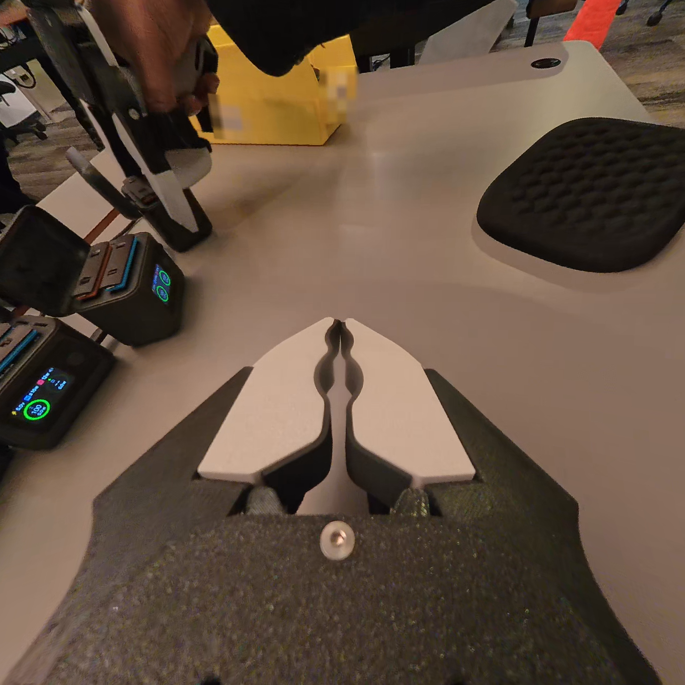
* **distance camera to the spot at (113, 264):** 20.0 cm
* **distant one of the spot at (3, 297), the spot at (116, 84):** the spot at (3, 297)
* **the spot at (50, 145) vs the spot at (119, 113) nearer camera:** the spot at (119, 113)
